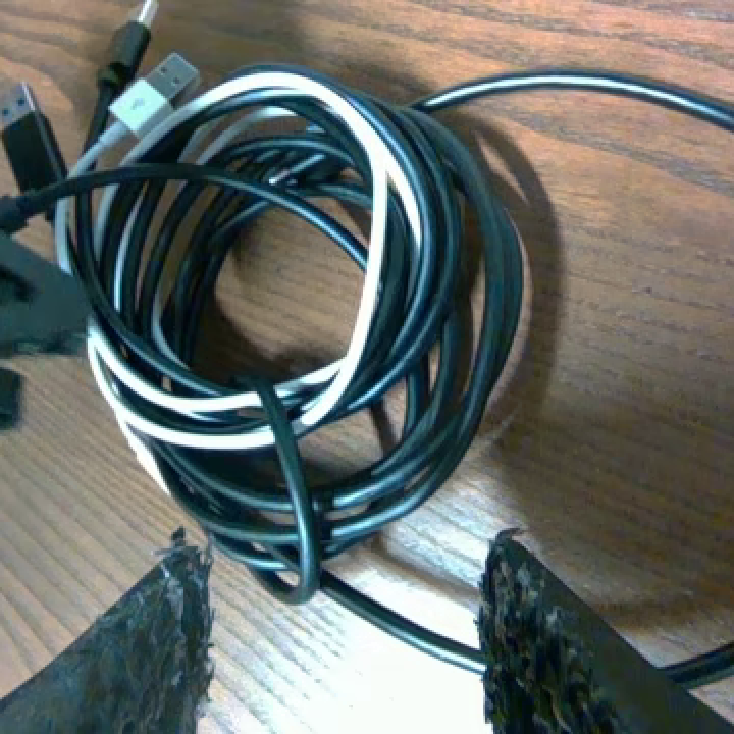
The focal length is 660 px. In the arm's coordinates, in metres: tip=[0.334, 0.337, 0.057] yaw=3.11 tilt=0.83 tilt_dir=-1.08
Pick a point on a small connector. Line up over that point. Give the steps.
Small connector: pixel (141, 109)
Where the gripper would land: (469, 585)
Offset right in the image ≈ -0.075 m
Offset up in the image ≈ 0.126 m
Image right, in the arm's axes = (cos(yaw), sin(yaw)) = (cos(3.11), sin(3.11)) = (-1.000, 0.032)
Image up, in the arm's axes = (-sin(yaw), cos(yaw)) = (-0.032, -1.000)
Move = offset right × image right + offset up × image up = -0.075 × (-1.000, 0.032) + 0.126 × (-0.032, -1.000) = (0.071, -0.128) m
New position = tip + move = (0.334, 0.337) + (0.071, -0.128) = (0.405, 0.209) m
Length of the move = √(0.071² + (-0.128)²) = 0.146 m
Already lined up (within 0.02 m)? 0.146 ≥ 0.02, so no
